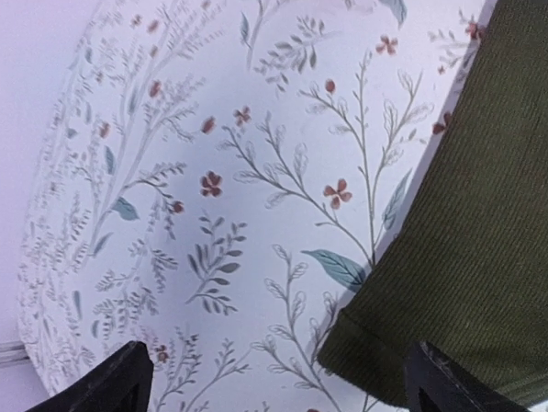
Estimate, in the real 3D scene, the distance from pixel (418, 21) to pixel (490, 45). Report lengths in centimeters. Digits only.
4.2
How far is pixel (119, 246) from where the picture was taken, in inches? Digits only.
9.1
